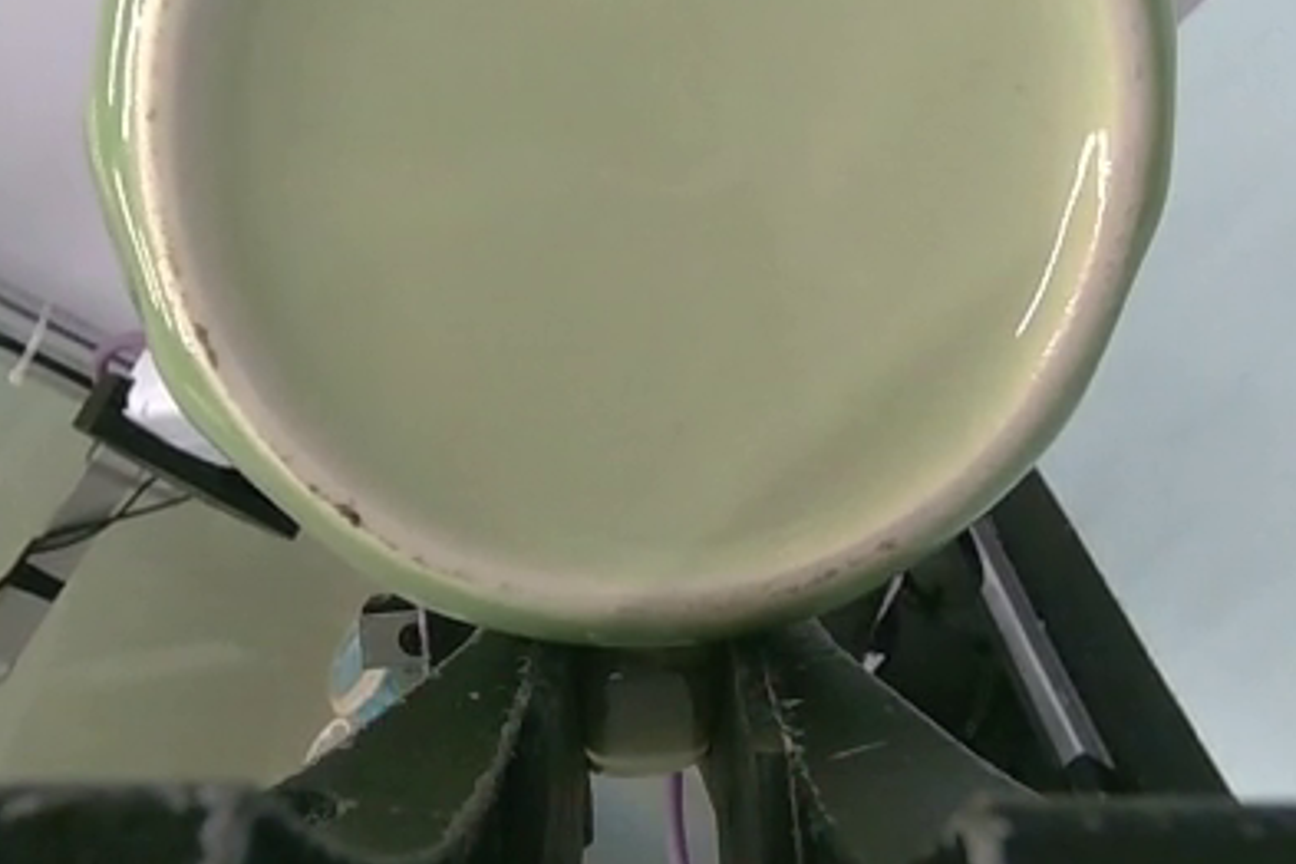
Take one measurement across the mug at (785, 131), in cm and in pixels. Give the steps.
True size ≈ 7.7 cm
Opposite edges: (90, 131), (1169, 131)
Size in the image = 1169 - 90 = 1079 px
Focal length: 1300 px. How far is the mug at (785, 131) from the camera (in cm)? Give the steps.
Distance = focal length * true size / size in the image = 1300 * 7.7 / 1079 = 9.3 cm
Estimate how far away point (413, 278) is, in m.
0.093
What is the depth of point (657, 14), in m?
0.089
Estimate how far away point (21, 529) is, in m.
0.798
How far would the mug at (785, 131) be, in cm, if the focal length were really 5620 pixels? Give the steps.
Distance = focal length * true size / size in the image = 5620 * 7.7 / 1079 = 40.1 cm
